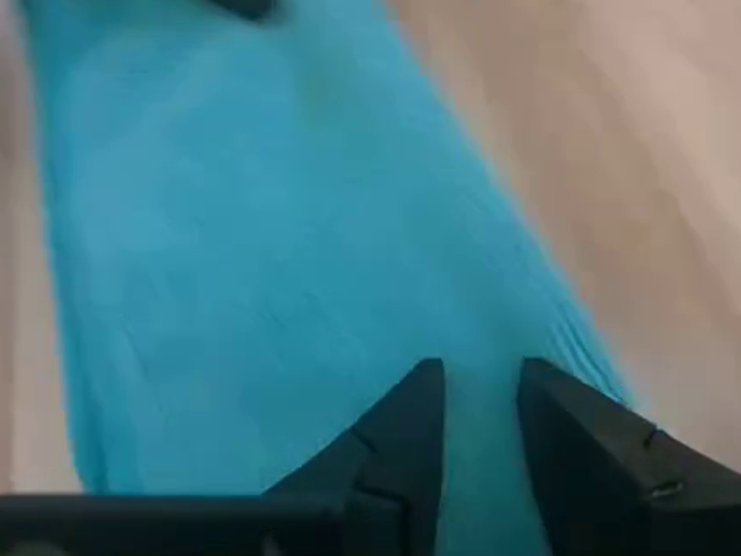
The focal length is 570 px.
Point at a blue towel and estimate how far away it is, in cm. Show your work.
Pixel: (297, 250)
Opposite edges: (58, 301), (535, 242)
Span in the image = √((535 − 58)² + (301 − 242)²) = 481 px
True span ≈ 11.7 cm
Distance = focal length × true span / span in the image = 570 × 11.7 / 481 = 13.9 cm
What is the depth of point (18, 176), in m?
0.158
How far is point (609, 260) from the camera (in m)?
0.127
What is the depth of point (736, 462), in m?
0.109
